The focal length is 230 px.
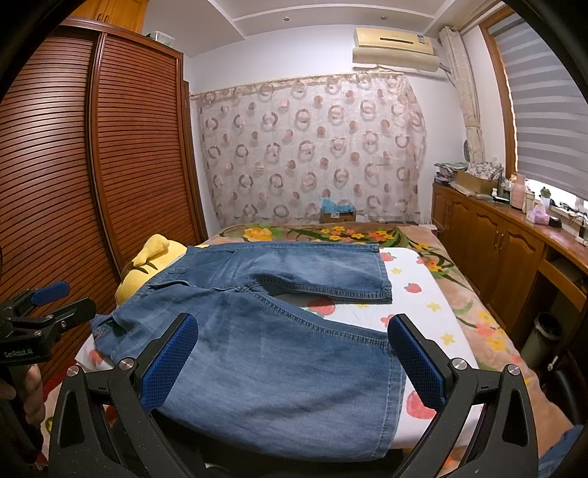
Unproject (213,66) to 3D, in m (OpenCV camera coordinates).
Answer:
(-0.839, -1.995, 1.778)

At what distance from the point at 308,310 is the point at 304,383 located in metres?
0.146

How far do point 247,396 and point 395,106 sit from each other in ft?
7.632

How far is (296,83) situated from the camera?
5.753ft

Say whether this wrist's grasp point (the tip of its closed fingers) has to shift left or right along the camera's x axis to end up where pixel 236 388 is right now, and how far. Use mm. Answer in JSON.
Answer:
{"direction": "left", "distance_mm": 63}

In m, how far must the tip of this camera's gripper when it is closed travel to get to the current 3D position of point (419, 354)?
0.073

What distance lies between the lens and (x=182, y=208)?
1.318 meters

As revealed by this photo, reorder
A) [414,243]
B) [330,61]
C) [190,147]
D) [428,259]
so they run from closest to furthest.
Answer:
[428,259] → [414,243] → [190,147] → [330,61]

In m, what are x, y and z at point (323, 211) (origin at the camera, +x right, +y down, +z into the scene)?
(0.295, -0.366, 2.090)

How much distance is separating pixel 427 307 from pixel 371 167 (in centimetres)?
192.0

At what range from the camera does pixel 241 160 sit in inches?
84.04

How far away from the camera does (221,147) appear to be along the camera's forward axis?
82.88 inches

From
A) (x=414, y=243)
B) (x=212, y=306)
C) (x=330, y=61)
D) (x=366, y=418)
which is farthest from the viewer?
(x=330, y=61)

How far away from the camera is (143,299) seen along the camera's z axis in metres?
0.375

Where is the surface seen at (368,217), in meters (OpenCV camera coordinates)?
(0.740, -0.334, 2.123)

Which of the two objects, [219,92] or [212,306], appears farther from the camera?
[219,92]

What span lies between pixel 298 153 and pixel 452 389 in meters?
2.207

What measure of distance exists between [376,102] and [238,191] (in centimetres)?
163.6

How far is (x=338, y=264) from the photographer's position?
47.7 centimetres

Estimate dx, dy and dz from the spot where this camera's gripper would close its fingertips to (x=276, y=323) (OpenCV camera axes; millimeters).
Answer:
(-22, 65, 189)

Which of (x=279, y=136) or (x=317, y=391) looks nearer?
(x=317, y=391)

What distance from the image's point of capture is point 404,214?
202.2 cm

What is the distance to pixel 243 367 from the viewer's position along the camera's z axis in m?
0.254

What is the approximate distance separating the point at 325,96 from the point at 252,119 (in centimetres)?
73.0

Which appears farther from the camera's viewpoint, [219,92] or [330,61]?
[219,92]

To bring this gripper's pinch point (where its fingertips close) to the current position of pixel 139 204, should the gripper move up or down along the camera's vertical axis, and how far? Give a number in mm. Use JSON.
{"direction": "up", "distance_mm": 273}

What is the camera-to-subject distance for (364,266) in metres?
0.467
